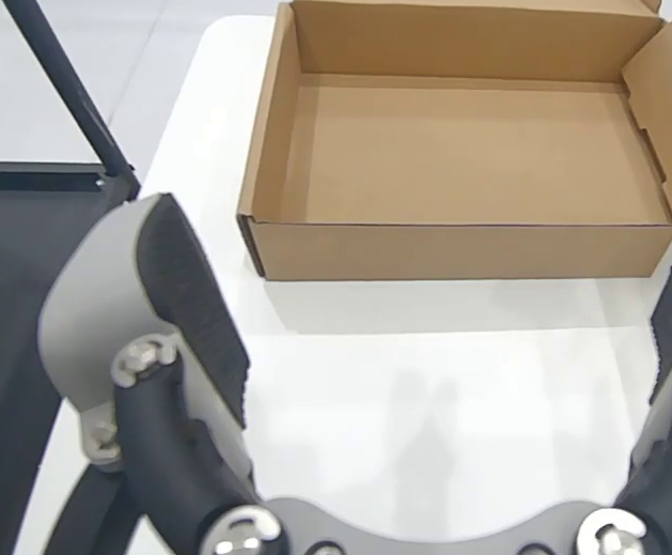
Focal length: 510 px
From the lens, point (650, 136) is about 36.8 centimetres away.
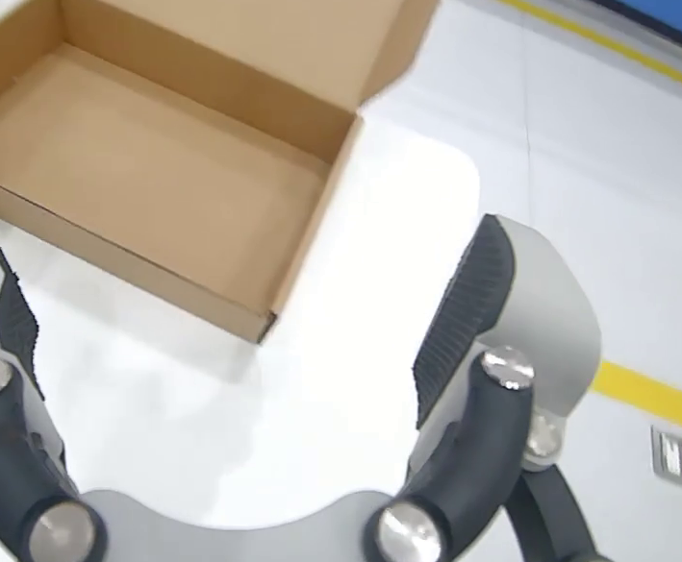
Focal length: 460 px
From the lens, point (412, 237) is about 44.7 centimetres away.
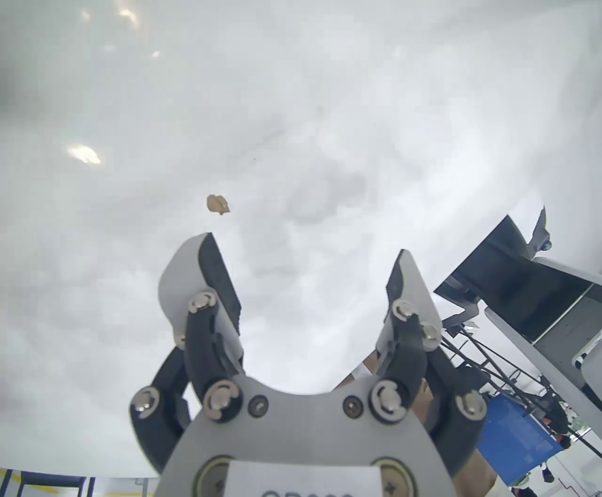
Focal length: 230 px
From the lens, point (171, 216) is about 13.2 centimetres away.
